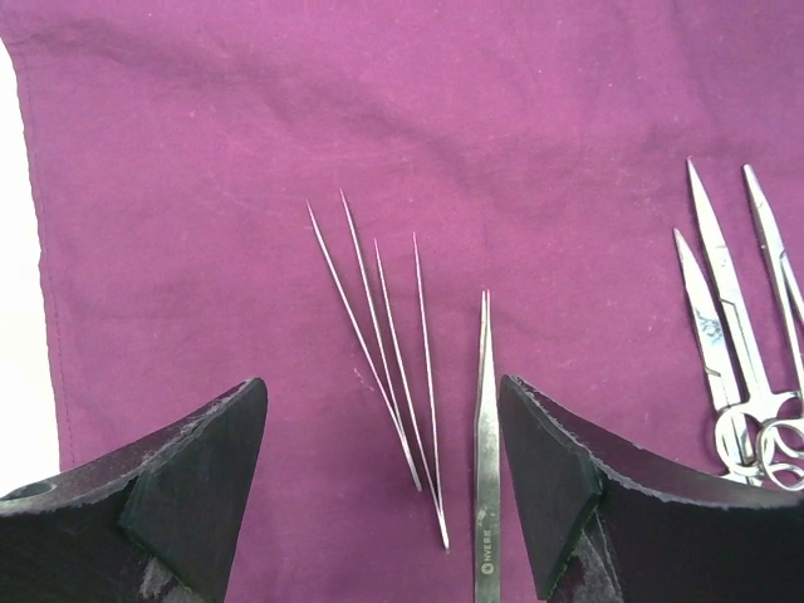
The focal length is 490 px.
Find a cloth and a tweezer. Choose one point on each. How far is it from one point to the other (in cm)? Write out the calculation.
Cloth: pixel (518, 132), depth ≈ 21.9 cm
Tweezer: pixel (486, 423), depth ≈ 20.3 cm
Gap across the image ≈ 12.8 cm
Depth gap = 21.9 − 20.3 = 1.6 cm
Total distance = √(gap across the image² + depth gap²) = √(12.8² + 1.6²) = 12.9 cm
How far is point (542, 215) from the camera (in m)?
0.22
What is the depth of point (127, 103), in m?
0.22
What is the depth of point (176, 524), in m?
0.09
